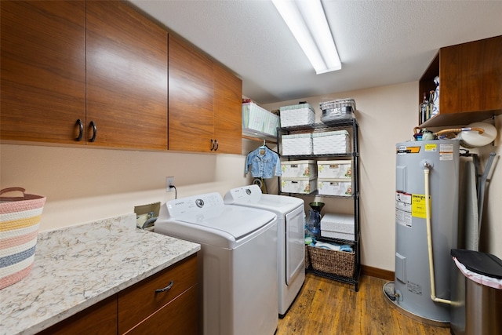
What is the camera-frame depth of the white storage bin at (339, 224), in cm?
241.1
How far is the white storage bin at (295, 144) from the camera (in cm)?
260.4
